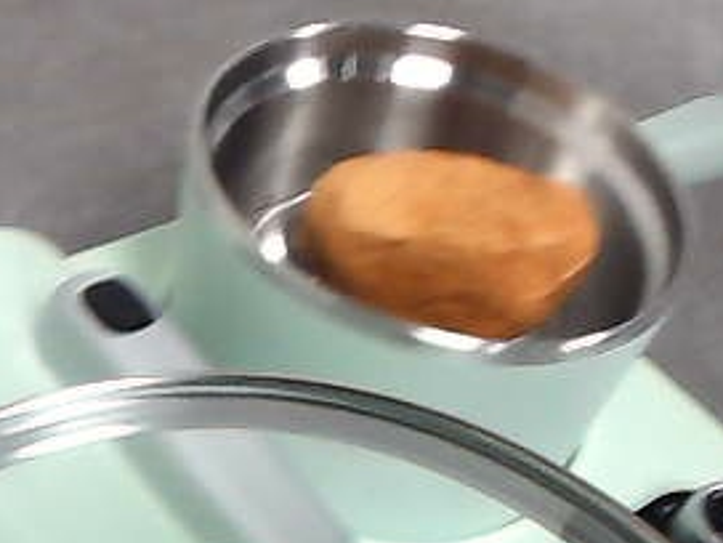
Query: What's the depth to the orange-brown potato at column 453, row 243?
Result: 36.6 cm.
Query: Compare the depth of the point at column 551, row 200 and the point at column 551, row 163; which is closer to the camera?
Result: The point at column 551, row 200.
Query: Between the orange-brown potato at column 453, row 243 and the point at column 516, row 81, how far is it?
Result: 9.9 cm.
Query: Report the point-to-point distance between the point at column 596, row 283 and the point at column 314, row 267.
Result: 9.6 cm.
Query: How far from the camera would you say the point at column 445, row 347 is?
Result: 32.4 cm.
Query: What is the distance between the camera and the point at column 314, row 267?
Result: 38.7 cm.
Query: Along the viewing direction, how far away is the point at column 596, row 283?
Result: 41.2 cm.
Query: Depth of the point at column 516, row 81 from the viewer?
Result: 44.1 cm.
